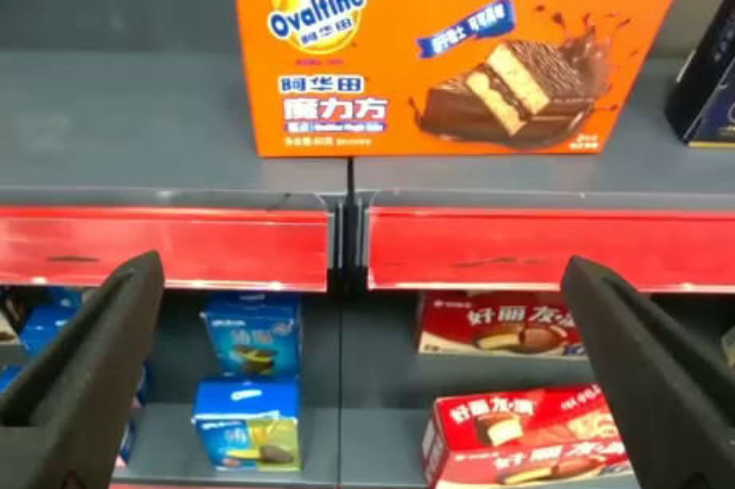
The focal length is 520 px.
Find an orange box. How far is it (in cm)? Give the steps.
Location: (386, 77)
Opposite edges: (247, 78), (635, 78)
Size in the image = 635 - 247 = 388 px
Real size ≈ 17.1 cm
Depth = focal length * real size / size in the image = 520 * 17.1 / 388 = 22.9 cm
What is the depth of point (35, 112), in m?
0.295
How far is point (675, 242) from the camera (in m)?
0.240
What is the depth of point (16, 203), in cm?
25.2
